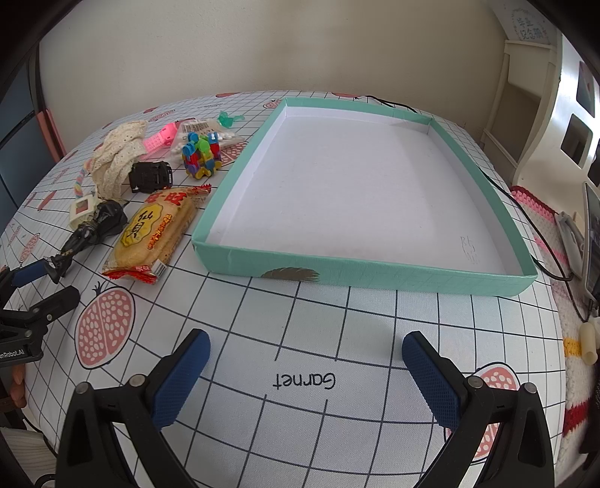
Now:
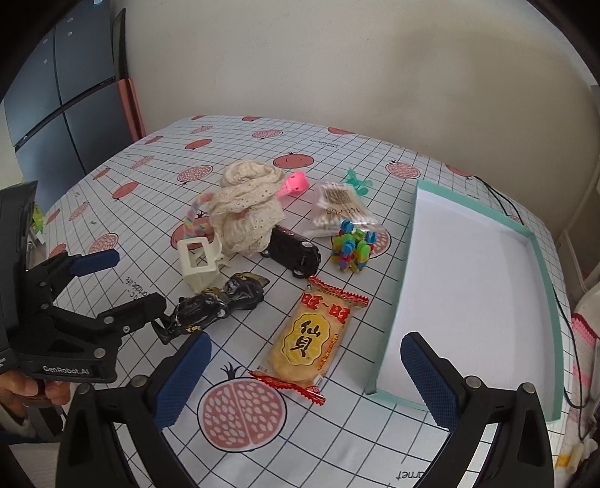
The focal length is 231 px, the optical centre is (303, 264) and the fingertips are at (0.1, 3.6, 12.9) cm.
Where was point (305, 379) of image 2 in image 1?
[136, 260]
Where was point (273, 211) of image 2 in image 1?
[133, 148]
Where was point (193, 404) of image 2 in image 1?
[71, 329]
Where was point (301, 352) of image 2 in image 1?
[133, 235]
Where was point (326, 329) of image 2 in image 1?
[158, 211]
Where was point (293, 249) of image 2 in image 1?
[150, 173]
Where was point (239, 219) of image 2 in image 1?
[110, 166]
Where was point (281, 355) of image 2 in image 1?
[120, 245]
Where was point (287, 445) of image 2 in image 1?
[136, 348]
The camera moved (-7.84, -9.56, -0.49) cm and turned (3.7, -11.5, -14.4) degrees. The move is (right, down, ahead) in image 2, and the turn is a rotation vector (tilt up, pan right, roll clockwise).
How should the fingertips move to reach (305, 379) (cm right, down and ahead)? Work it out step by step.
In image 1: (136, 260)
Lens distortion: too large to triangulate
Depth by eye ≈ 14.3 cm
Right of the camera ≈ 0.1 cm
Down from the camera ≈ 7.8 cm
Offset = (right, down, depth) - fingertips = (0.1, 7.8, 14.3) - (0.1, 3.6, 12.9) = (0.0, 4.2, 1.4) cm
Between the fingers? no
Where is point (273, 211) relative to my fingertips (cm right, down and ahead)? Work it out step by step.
In image 1: (133, 148)
Lens distortion: too large to triangulate
Depth by eye ≈ 20.9 cm
Right of the camera = (x - centre x) × depth / focal length = (273 - 303) × 20.9 / 231 = -2.7 cm
Down from the camera = (y - centre y) × depth / focal length = (211 - 264) × 20.9 / 231 = -4.8 cm
Offset = (right, down, depth) - fingertips = (-2.7, -4.8, 20.9) - (0.1, 3.6, 12.9) = (-2.8, -8.4, 8.0) cm
Between the fingers? no
